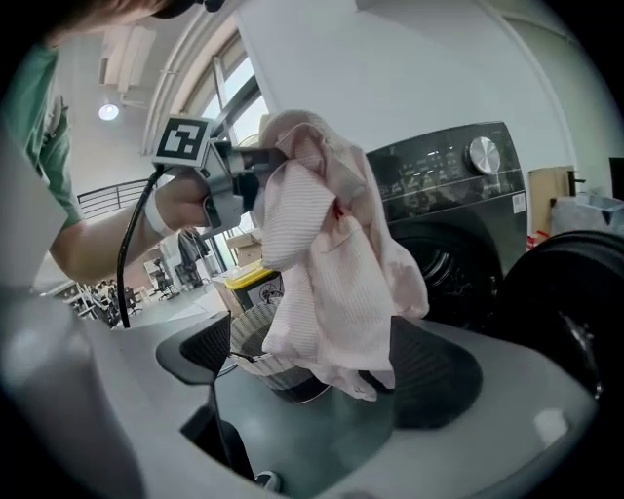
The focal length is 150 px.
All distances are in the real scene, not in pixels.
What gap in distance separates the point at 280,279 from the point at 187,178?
0.86 m

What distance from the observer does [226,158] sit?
0.15 meters

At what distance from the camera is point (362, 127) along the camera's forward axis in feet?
2.58

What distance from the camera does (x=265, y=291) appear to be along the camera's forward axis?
885 millimetres

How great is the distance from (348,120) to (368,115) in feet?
0.44

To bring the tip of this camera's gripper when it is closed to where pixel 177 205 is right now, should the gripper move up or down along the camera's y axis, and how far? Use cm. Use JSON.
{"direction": "up", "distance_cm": 10.1}

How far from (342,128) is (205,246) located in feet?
10.58

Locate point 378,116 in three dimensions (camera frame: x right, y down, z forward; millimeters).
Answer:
(443, -823, 714)

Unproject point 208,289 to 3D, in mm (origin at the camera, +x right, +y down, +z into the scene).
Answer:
(-2085, 925, 2638)

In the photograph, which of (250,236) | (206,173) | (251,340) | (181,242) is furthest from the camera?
(181,242)

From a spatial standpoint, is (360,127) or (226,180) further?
(360,127)

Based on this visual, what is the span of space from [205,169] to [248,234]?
1286mm

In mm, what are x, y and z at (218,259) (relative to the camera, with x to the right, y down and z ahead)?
(-1889, 305, 2807)

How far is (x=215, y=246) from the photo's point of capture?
276.0 centimetres

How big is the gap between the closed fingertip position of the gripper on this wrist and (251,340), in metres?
0.80

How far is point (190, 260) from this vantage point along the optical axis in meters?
2.47

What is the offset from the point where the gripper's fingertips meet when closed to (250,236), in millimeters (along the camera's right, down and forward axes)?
(-548, -136, 1223)

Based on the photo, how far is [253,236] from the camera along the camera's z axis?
1320 millimetres

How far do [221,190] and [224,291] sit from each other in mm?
1372

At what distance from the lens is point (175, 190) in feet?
0.42

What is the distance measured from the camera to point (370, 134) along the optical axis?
784mm

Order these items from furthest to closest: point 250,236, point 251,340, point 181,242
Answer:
point 181,242 → point 250,236 → point 251,340

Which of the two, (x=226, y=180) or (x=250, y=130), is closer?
(x=226, y=180)

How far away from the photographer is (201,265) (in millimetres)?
3171

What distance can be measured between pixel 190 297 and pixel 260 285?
2869 mm

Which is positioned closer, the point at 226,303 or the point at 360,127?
the point at 360,127

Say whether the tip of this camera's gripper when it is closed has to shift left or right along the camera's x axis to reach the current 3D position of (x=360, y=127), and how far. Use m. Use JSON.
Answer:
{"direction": "right", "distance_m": 0.342}
